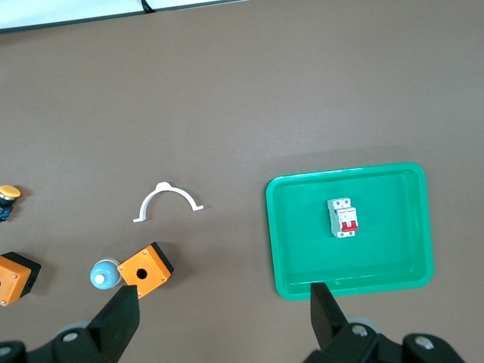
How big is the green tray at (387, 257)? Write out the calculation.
Actual size ≈ 32.8 cm
Edges: (271, 239), (429, 223)
Size in the image = sqrt((429 - 271)^2 + (239 - 223)^2) = 159 px
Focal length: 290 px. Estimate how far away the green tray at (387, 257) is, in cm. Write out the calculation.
Depth = focal length * actual size / size in the image = 290 * 32.8 / 159 = 59.8 cm
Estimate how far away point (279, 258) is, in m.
0.613
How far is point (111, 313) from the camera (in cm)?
12.0
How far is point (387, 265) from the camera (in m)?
0.631
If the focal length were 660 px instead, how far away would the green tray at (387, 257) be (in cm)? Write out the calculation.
Depth = focal length * actual size / size in the image = 660 * 32.8 / 159 = 136.2 cm
